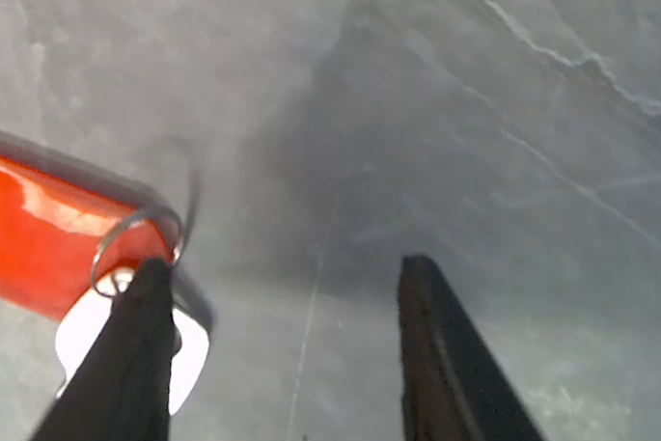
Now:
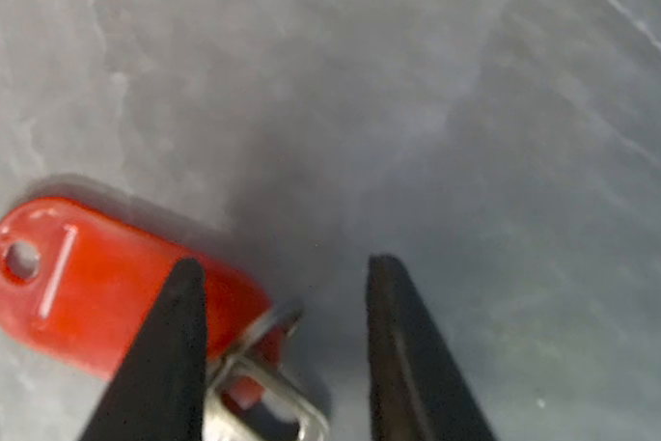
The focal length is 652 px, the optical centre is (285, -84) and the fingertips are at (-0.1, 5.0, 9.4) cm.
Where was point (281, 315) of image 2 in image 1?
[170, 247]
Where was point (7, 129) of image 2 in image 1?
out of view
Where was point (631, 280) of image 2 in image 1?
[475, 209]
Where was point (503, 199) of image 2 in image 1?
[361, 141]
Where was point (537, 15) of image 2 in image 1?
out of view
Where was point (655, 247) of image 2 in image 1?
[495, 180]
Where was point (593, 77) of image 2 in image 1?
[437, 34]
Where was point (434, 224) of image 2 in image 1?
[303, 164]
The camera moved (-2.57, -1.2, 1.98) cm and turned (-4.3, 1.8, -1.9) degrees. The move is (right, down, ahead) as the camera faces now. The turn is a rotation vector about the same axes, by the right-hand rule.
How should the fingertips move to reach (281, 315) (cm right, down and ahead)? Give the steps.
Match in image 1: (170, 247)
Lens distortion: small
Without the rotation = (170, 247) rotated by (4.3, -1.8, 1.9) degrees = (143, 185)
Shift in x = 143 − 281 = -138 px
Pixels from centre = 143 − 285 = -142 px
Depth = (focal length × move right − pixels from centre × move ahead) / shift = (652 × (-2.57) − (-142) × 1.98) / (-138) = (-1675.64 − (-281.16)) / (-138) = -1394.48 / (-138) = 10.1 cm
Right of the camera ≈ -0.1 cm
Down from the camera ≈ 5.8 cm
Offset = (right, down, depth) − fingertips = (-0.1, 5.8, 10.1) − (-0.1, 5.0, 9.4) = (0.0, 0.8, 0.7) cm
If I closed now, would that point be between the fingertips? yes
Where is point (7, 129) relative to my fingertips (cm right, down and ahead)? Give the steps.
Match in image 1: out of view, so can't triangulate
Depth ≈ 10.7 cm
Right of the camera ≈ -4.6 cm
Down from the camera ≈ 3.3 cm
Offset = (right, down, depth) − fingertips = (-4.6, 3.3, 10.7) − (-0.1, 5.0, 9.4) = (-4.5, -1.7, 1.3) cm
If I closed now, would that point be between the fingertips? no
